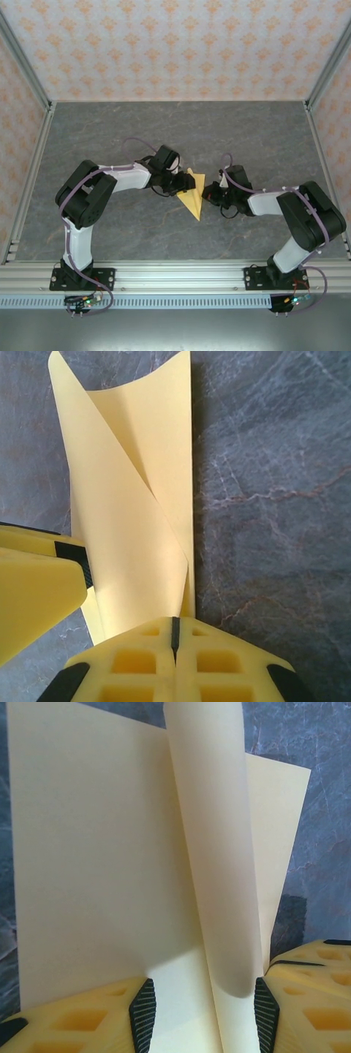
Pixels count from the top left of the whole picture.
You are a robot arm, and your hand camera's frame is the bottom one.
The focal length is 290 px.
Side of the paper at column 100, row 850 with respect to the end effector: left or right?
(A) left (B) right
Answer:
(A)
